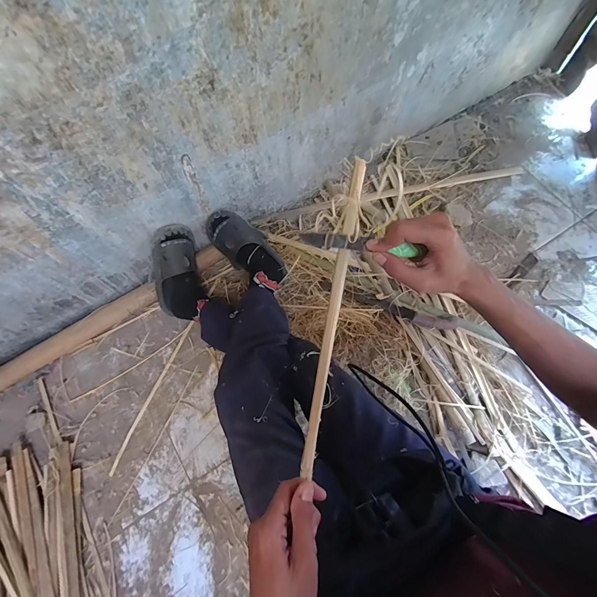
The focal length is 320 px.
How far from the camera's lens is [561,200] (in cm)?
118.7

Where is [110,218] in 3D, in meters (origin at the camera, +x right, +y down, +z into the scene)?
(-0.463, -0.198, 0.799)

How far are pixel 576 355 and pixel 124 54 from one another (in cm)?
80.7

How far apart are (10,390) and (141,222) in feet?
2.323

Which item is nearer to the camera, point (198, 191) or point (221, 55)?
point (221, 55)

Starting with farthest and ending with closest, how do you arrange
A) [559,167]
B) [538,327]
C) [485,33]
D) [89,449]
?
[559,167] > [485,33] > [89,449] > [538,327]

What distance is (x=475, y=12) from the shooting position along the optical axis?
932mm

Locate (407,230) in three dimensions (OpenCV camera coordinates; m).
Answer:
(0.113, -0.070, 0.336)

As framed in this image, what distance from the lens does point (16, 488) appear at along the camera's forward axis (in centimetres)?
89.3

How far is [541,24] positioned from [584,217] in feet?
2.339

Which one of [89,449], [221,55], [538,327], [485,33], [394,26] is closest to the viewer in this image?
[538,327]

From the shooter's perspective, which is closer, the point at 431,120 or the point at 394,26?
the point at 394,26

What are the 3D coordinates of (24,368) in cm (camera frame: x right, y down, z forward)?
(-84.5, 21.7, 99.8)

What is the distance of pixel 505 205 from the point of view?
1188mm

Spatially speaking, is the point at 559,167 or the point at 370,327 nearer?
the point at 370,327

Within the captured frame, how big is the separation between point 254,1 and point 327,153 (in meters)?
0.514

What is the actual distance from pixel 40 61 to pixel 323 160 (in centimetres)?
76.7

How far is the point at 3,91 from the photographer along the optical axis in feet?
1.633

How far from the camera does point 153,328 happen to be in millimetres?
1060

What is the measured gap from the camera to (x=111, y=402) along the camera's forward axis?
98.8 centimetres

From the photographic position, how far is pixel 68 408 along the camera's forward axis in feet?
3.236

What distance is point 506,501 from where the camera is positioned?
0.521 meters

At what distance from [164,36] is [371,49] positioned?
52.8 cm
